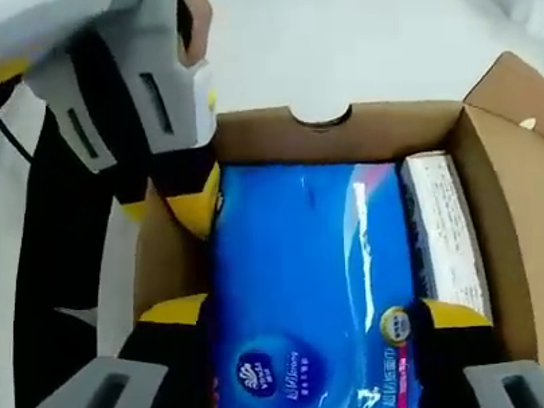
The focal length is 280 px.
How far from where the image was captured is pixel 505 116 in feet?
0.391

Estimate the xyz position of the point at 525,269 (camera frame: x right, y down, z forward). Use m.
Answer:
(0.100, 0.030, 0.078)

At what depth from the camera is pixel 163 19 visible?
0.070 meters

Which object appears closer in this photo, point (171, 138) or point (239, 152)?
point (171, 138)

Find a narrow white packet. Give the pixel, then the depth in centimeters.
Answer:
(445,232), 11.4 centimeters

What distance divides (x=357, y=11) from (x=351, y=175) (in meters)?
0.307

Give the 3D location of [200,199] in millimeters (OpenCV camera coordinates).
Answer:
(-32, -2, 123)

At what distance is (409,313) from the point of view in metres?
0.109

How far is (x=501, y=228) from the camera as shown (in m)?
0.094

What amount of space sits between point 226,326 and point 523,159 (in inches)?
6.89

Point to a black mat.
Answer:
(54, 239)

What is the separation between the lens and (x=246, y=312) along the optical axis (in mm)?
116

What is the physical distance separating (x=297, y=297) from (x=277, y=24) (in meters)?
0.319

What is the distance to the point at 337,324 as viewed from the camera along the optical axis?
109 mm

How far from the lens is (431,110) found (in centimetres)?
11.5

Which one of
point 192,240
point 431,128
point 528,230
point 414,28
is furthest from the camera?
point 414,28

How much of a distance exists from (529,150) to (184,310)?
20.1cm

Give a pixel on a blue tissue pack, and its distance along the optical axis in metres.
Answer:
(309, 291), 0.117 metres

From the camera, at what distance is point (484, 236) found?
0.346 feet

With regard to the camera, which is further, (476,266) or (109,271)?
(109,271)

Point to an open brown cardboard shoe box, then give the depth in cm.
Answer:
(531, 251), 8.3 cm
